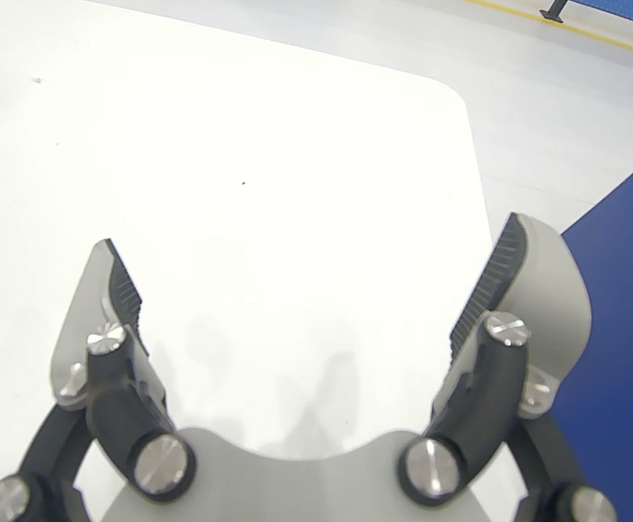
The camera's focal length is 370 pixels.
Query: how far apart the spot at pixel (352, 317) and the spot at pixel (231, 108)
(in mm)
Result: 247 mm
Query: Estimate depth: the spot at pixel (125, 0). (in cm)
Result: 166.4 cm
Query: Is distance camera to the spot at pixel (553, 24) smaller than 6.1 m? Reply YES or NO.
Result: YES
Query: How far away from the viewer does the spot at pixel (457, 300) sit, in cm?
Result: 30.2 cm
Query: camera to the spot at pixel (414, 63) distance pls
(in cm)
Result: 180.3 cm
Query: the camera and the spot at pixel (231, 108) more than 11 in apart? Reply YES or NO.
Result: YES
